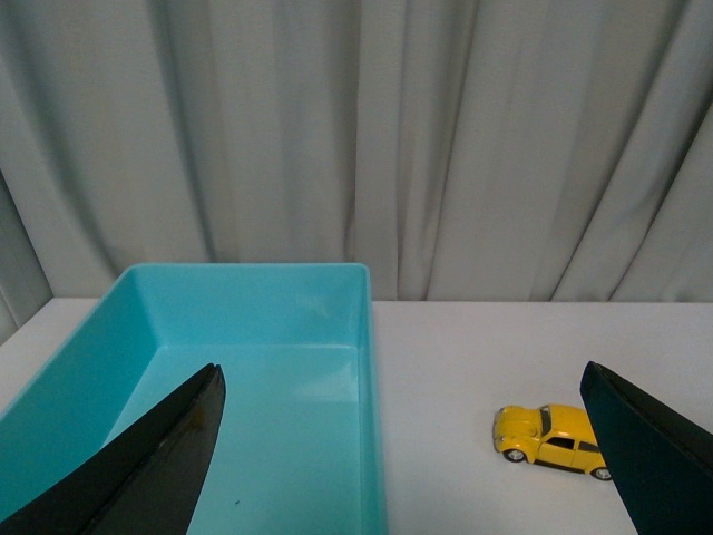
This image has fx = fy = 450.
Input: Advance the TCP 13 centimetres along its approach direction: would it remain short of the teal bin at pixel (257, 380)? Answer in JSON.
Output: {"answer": true}
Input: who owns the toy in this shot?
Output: I can't tell who owns it from a photo.
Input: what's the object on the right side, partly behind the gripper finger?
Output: It's a yellow toy car.
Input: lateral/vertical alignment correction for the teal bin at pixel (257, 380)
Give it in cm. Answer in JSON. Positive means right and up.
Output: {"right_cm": -10.6, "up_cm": -24.4}
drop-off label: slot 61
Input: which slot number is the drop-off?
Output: The drop-off is slot 61.
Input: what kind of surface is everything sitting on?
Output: A plain white tabletop
